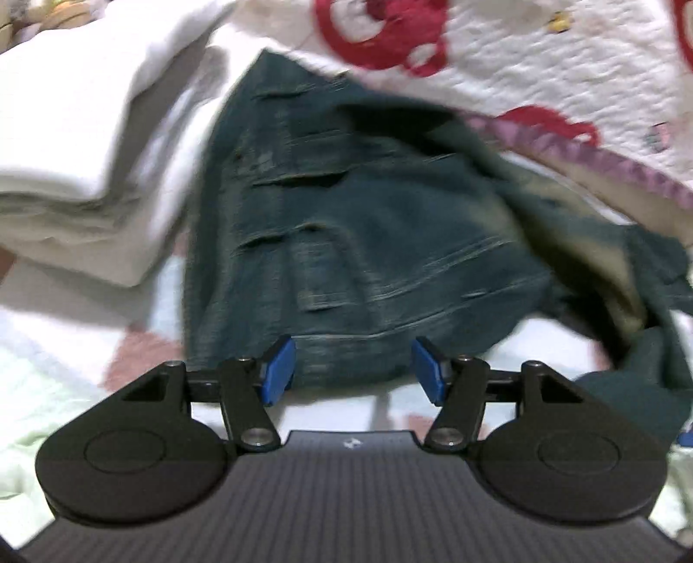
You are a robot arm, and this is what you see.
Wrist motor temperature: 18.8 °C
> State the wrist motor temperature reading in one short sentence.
The wrist motor temperature is 18.8 °C.
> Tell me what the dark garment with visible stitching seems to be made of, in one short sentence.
It seems to be made of denim.
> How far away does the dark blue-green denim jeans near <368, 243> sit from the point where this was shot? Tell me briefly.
Estimated at 23.6 centimetres.
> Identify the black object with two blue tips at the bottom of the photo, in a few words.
A two-fingered robot gripper
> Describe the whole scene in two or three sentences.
A crumpled dark garment lies on a patterned, multicoloured cloth surface, with folded white and grey fabric to its left. A quilted white cloth with red designs is behind it. A black gripper with blue fingertips is in the foreground.
